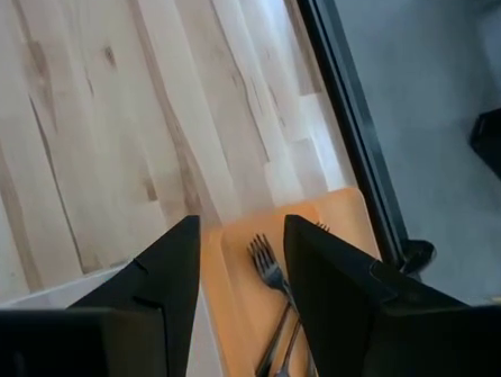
the orange tray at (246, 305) forward separation from the jaw tips along the gripper's axis (mm): 218
the orange tray up/down from approach axis (gripper frame) (mm): down 213
